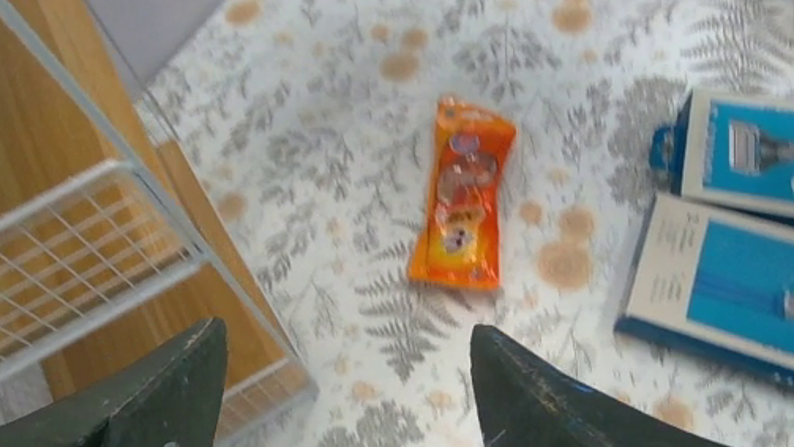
Distance between end-effector fingertips and the box at pixel <752, 294>?
a: 12 centimeters b: 42 centimeters c: 6 centimeters d: 22 centimeters
b
How far does the arm still need to advance before the fingertips are even with the orange snack packet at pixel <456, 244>?
a: 38 centimeters b: 57 centimeters c: 25 centimeters
c
how far sideways is the orange snack packet from the tool tip
a: right 9 centimeters b: left 9 centimeters
a
